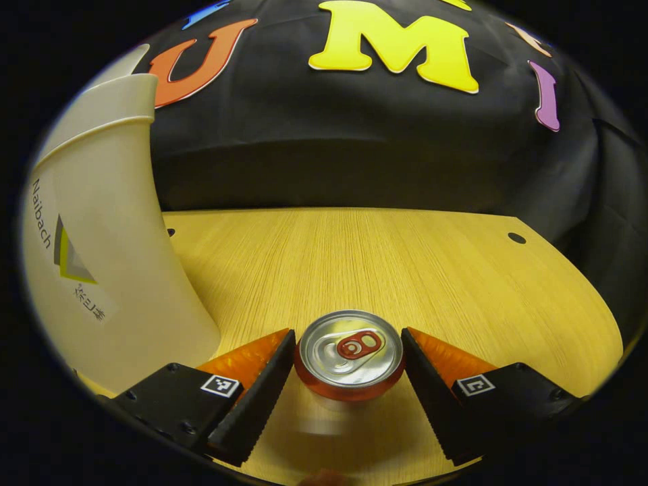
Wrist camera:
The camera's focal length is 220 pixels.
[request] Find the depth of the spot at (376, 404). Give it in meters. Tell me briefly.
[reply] About 0.128 m.
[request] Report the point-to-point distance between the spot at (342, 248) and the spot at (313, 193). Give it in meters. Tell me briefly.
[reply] approx 0.193 m
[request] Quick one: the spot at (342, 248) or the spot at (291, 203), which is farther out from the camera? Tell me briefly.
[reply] The spot at (291, 203) is deeper.
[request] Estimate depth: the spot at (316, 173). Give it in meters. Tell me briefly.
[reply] Roughly 0.438 m.
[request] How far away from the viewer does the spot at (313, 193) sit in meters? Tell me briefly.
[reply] Roughly 0.472 m.
